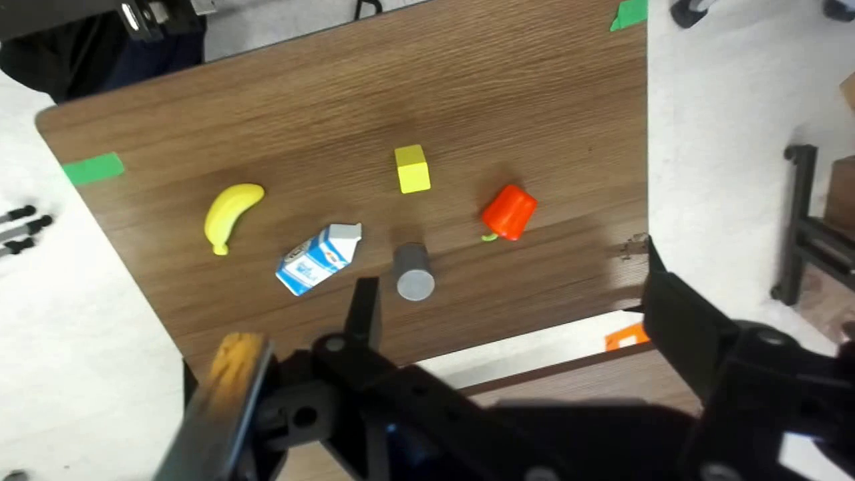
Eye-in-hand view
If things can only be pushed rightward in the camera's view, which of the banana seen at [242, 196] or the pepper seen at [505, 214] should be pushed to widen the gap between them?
the pepper
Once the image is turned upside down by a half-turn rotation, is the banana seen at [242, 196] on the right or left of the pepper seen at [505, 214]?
right
